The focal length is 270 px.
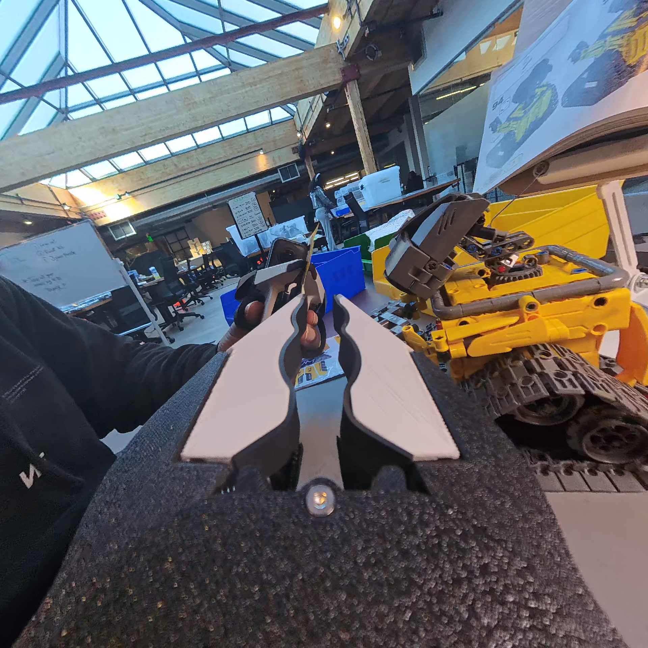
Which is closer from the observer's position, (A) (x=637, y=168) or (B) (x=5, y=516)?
(B) (x=5, y=516)

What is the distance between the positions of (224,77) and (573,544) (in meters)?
5.77

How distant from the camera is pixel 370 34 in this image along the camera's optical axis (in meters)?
3.98

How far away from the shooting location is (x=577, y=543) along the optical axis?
139 millimetres

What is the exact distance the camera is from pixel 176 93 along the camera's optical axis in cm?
406.4

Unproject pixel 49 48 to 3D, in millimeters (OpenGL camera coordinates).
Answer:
(-4157, 4172, -4111)

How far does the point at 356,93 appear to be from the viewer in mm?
4467

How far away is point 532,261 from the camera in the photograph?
0.18 m

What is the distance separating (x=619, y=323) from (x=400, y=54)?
21.065ft

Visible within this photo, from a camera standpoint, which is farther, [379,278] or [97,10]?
[97,10]

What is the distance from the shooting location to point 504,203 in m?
0.52

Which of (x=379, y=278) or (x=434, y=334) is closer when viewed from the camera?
(x=434, y=334)

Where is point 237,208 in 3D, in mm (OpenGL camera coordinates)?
(-716, 956, -2249)

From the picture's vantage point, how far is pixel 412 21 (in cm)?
398.7

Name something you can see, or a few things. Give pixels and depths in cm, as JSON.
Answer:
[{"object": "printed sheet", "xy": [312, 371], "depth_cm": 38.4}, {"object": "table", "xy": [596, 543], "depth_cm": 13.7}, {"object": "open booklet", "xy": [561, 87], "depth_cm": 20.5}]

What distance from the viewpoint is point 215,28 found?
4.56 metres

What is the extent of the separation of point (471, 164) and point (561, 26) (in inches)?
215.86

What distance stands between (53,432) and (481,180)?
1.530 feet
